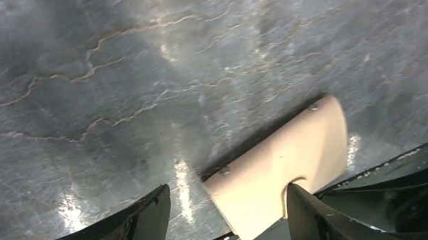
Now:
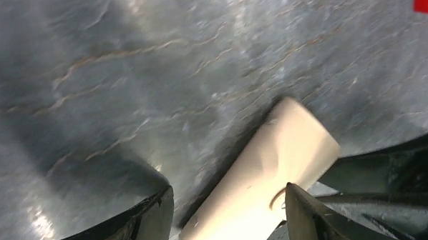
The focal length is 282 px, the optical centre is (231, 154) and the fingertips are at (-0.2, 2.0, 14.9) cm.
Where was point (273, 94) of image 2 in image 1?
[284, 69]
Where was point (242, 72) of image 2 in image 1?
[253, 47]
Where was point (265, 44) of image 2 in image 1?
[273, 20]
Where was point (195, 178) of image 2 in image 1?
[212, 150]
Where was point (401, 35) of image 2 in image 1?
[414, 11]
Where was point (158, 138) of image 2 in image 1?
[177, 108]
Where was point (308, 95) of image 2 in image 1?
[318, 71]
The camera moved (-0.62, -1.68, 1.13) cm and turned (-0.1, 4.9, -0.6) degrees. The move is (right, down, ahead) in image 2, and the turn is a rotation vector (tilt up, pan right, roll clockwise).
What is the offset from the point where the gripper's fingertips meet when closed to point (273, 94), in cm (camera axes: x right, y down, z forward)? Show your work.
Match in image 1: (284, 69)
Lens distortion: small
Without the rotation = (284, 69) rotated by (0.1, -4.9, 0.6) degrees = (260, 70)
Disparity in y = 70 - 94 = -24 px
Pixels from centre = 70 - 154 = -84 px
Depth = (focal length · move down - pixels from centre · move ahead) / disparity = (282 · (-1.68) - (-84) · 1.13) / (-24) = (-473.76 - (-94.92)) / (-24) = -378.84 / (-24) = 15.8 cm
Right of the camera = (x - centre x) · depth / focal length = (273 - 231) · 15.8 / 282 = 2.4 cm
Down from the camera = (y - centre y) · depth / focal length = (94 - 154) · 15.8 / 282 = -3.4 cm
From the fingertips = (right, down, depth) - fingertips = (2.4, -3.4, 15.8) - (-0.2, 2.0, 14.9) = (2.6, -5.4, 0.9) cm
Would the fingertips close on that exact spot? no
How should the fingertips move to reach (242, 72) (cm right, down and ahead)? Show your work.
Match in image 1: (253, 47)
Lens distortion: small
Without the rotation = (253, 47) rotated by (0.1, -4.9, 0.6) degrees = (230, 47)
Disparity in y = 47 - 72 = -25 px
Pixels from centre = 47 - 154 = -107 px
Depth = (focal length · move down - pixels from centre · move ahead) / disparity = (282 · (-1.68) - (-107) · 1.13) / (-25) = (-473.76 - (-120.91)) / (-25) = -352.85 / (-25) = 14.1 cm
Right of the camera = (x - centre x) · depth / focal length = (242 - 231) · 14.1 / 282 = 0.5 cm
Down from the camera = (y - centre y) · depth / focal length = (72 - 154) · 14.1 / 282 = -4.1 cm
From the fingertips = (right, down, depth) - fingertips = (0.5, -4.1, 14.1) - (-0.2, 2.0, 14.9) = (0.7, -6.1, -0.8) cm
Would the fingertips close on that exact spot? no
